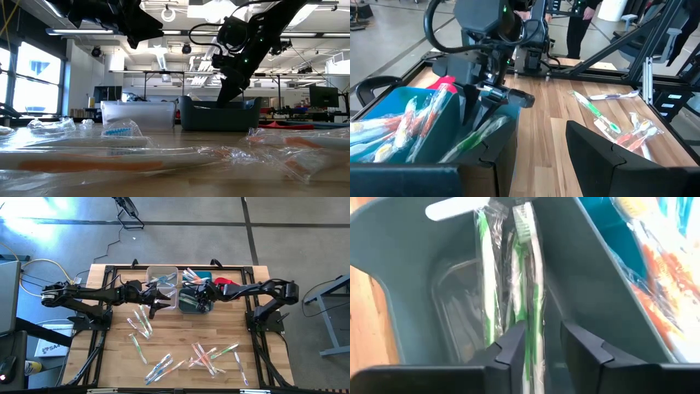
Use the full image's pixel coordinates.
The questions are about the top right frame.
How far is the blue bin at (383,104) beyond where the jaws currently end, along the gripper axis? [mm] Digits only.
226
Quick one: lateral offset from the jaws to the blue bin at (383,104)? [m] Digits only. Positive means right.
-0.295
